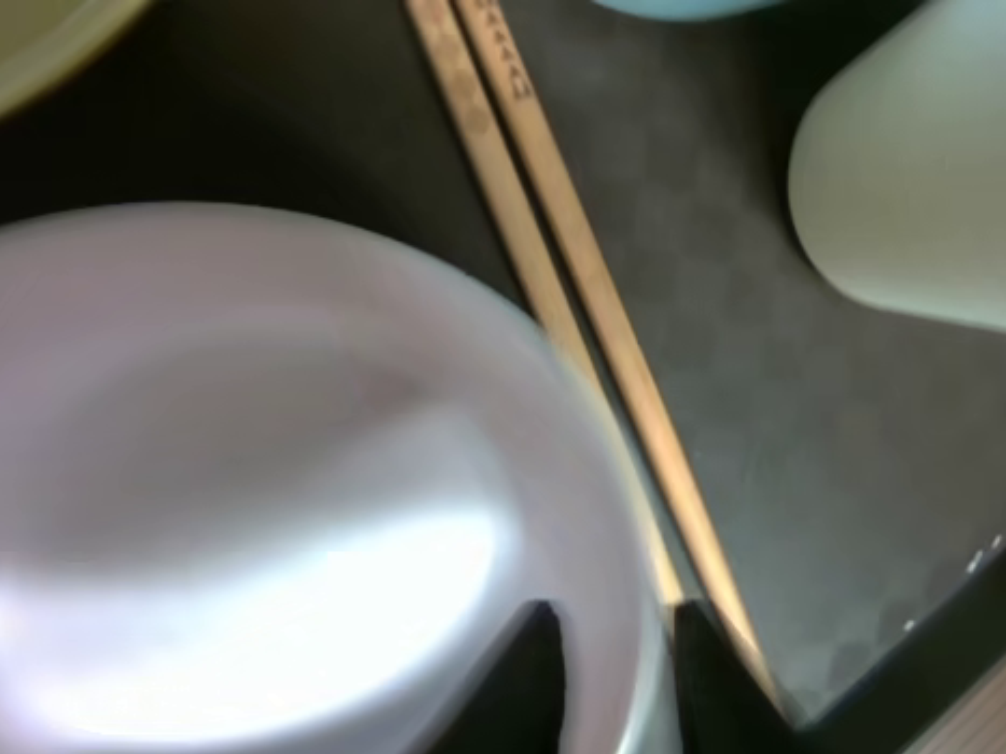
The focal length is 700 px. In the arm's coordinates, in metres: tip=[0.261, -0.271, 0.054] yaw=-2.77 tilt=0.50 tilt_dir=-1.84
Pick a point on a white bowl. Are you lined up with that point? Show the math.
White bowl: at (240, 496)
Where the gripper would land: (517, 525)
Offset right in the image ~ -0.054 m
Offset up in the image ~ 0.011 m
Image right, in the arm's axes = (cos(yaw), sin(yaw)) = (cos(-2.77), sin(-2.77)) = (-0.932, -0.363)
Image up, in the arm's axes = (-sin(yaw), cos(yaw)) = (0.363, -0.932)
Move = offset right * image right + offset up * image up = -0.054 * (-0.932, -0.363) + 0.011 * (0.363, -0.932) = (0.054, 0.009) m
Target = tip + move = (0.261, -0.271) + (0.054, 0.009) = (0.315, -0.262) m
Length of the move = sqrt(0.054**2 + 0.009**2) = 0.055 m
Lined up (within 0.02 m)? 0.055 >= 0.02, so no
